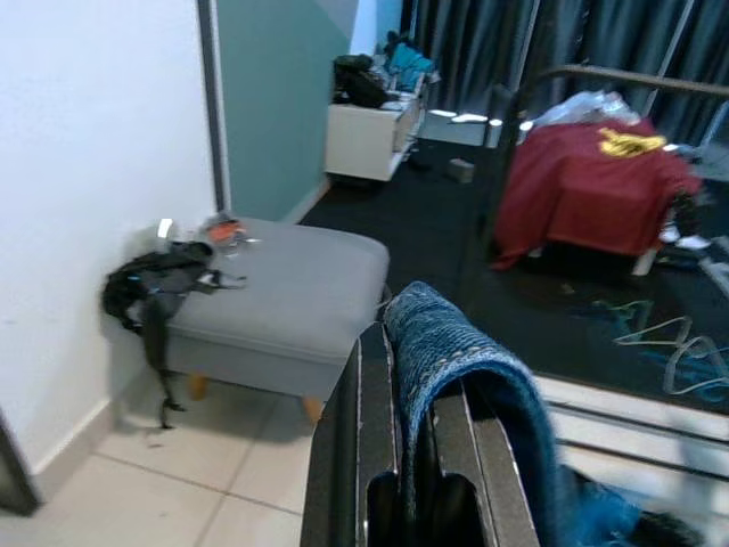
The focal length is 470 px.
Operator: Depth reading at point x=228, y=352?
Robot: about 39.4 inches
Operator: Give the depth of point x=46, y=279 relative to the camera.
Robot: about 33.0 inches
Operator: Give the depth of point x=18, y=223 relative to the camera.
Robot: about 30.4 inches
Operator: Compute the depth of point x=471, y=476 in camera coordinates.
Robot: about 2.5 inches
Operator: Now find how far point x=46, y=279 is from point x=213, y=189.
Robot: about 22.4 inches
